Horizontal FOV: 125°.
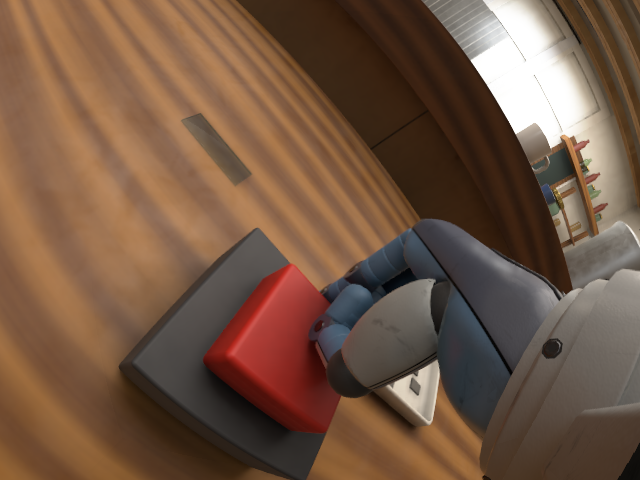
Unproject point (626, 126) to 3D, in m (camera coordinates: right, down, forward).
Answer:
(3.919, -1.451, 2.037)

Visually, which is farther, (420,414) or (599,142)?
(599,142)

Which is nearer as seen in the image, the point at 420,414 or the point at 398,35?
the point at 420,414

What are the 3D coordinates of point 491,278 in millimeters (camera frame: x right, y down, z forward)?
(43, 10, 64)

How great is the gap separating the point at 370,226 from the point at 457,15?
361.2 cm

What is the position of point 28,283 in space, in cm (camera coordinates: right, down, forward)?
(-14.7, 2.2, 9.4)

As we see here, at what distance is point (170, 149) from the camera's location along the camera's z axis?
19.4cm

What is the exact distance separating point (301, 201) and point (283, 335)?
0.186 m

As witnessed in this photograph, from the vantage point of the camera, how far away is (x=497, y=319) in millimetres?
55

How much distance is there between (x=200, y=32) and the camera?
0.918 ft

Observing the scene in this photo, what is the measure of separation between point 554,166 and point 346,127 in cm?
398.8

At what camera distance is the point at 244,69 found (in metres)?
0.312

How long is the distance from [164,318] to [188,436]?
0.071 m

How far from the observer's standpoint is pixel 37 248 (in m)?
0.103

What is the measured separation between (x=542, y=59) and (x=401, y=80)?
3.583 m

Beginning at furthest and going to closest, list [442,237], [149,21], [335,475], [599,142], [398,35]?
[599,142], [398,35], [149,21], [335,475], [442,237]

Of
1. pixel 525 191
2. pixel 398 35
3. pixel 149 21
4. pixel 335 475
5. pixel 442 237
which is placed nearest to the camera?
pixel 442 237

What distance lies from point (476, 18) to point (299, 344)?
3853mm

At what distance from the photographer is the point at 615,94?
1.931m

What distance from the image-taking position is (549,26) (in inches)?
80.46

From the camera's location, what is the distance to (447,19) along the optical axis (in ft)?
8.131

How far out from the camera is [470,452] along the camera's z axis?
32.8 centimetres

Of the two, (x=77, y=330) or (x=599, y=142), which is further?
(x=599, y=142)
